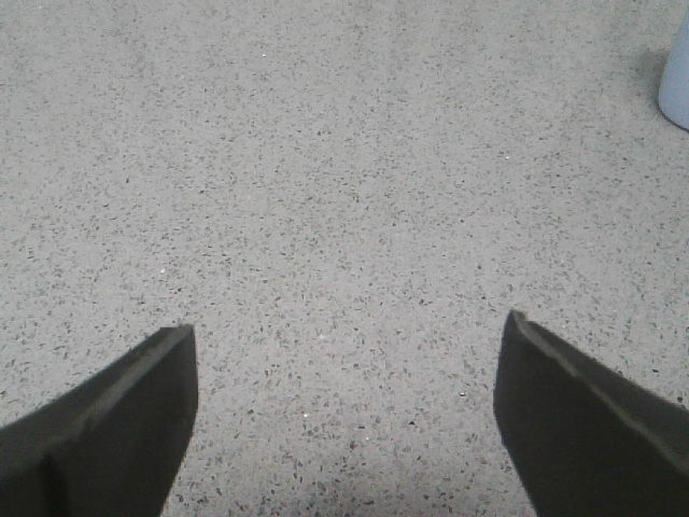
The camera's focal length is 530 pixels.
[request] What distance is point (433, 389) from the camera at? Roughly is fine.
[reply] It's roughly 10 inches from the lens.
[request] 20 inches: is point (545, 129) farther than that from the camera?
[reply] no
[request] I need to know: is point (588, 442) nearer the camera than point (72, 78) is?
[reply] yes
[request] Straight-line distance, point (545, 129) to point (72, 78)? Roughly is fine.
[reply] The distance is about 14 inches.
[request] How far is point (588, 442) located from point (117, 321)? Roughly is fine.
[reply] approx 10 inches
[request] What distance separates point (452, 60) from the camera? Roughly is fine.
[reply] Around 16 inches.
[request] How far does point (452, 60) sit from point (81, 248)? Roughly is fine.
[reply] 12 inches or so.
[request] Estimate the distance from the camera to point (81, 248). Roughly is fine.
[reply] About 12 inches.
